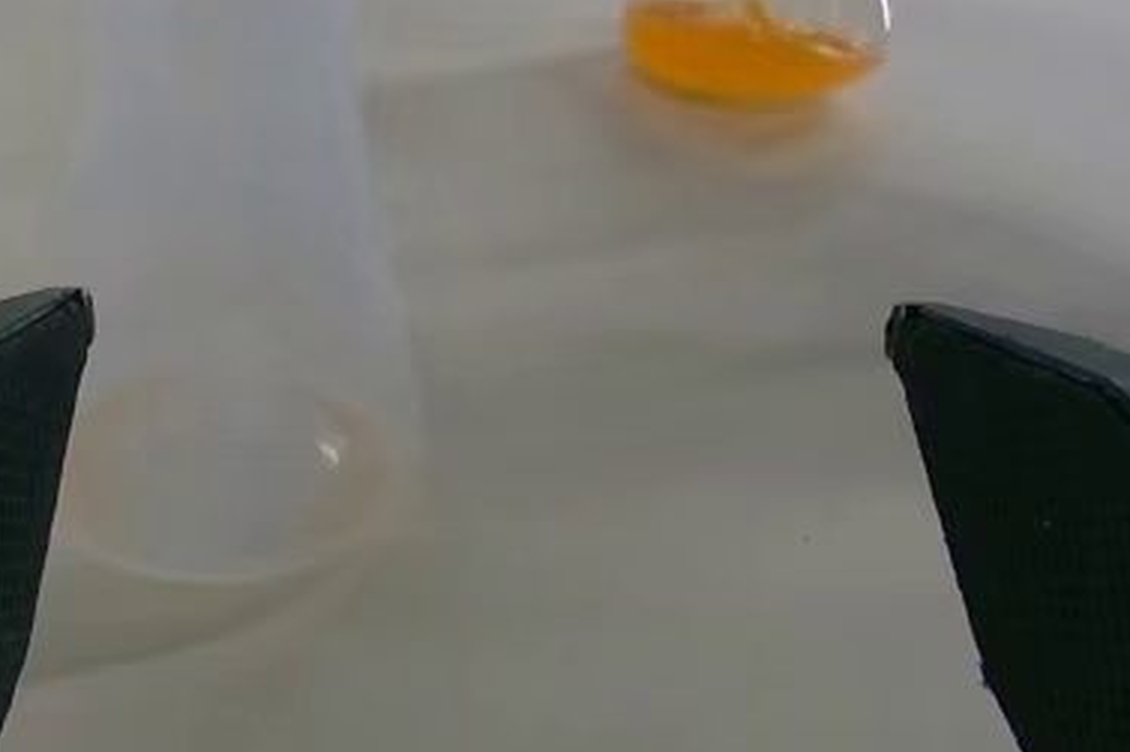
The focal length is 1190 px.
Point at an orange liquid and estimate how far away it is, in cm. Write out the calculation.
Position in the image: (726, 49)
Edges: (627, 47), (876, 47)
Size in the image = 876 - 627 = 249 px
True size: about 8.0 cm
Distance = focal length * true size / size in the image = 1190 * 8.0 / 249 = 38.2 cm
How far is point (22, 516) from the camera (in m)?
0.084
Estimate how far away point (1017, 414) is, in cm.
8.3
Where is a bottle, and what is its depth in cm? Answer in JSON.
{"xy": [759, 1], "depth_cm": 37.0}
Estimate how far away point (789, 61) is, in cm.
37.8
